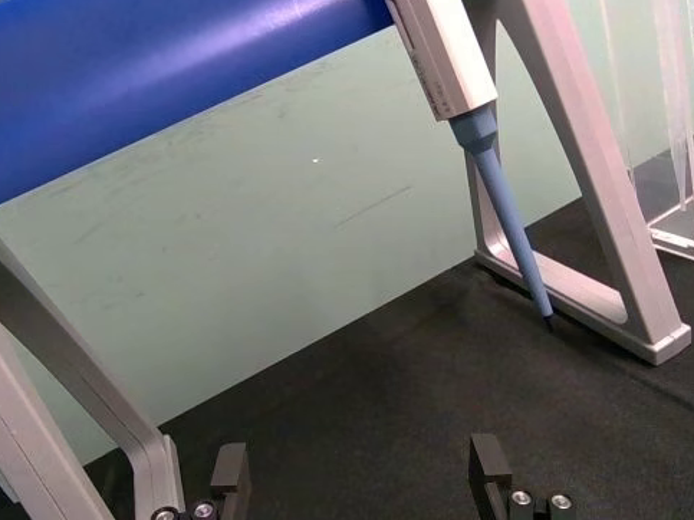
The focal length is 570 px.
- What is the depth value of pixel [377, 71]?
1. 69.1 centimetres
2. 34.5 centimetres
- 1
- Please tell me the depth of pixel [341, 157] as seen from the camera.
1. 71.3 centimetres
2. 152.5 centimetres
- 1
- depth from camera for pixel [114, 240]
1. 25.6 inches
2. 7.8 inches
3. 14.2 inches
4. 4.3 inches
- 1
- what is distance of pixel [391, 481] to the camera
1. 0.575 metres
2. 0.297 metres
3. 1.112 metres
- 2
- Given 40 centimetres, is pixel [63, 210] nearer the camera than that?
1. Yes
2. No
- 2
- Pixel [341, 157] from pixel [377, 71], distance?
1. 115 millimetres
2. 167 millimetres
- 1
